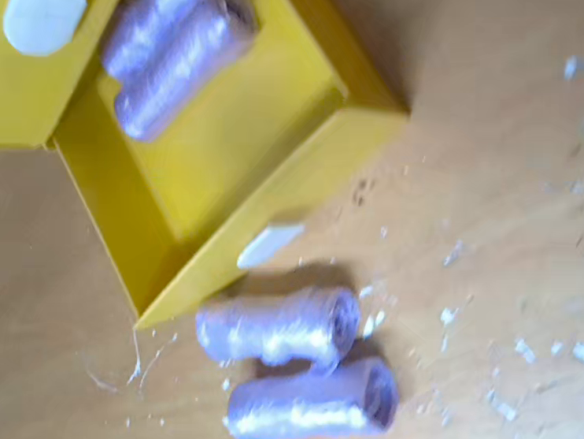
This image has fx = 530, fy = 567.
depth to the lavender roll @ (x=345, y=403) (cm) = 27.0
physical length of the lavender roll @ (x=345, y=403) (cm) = 10.3
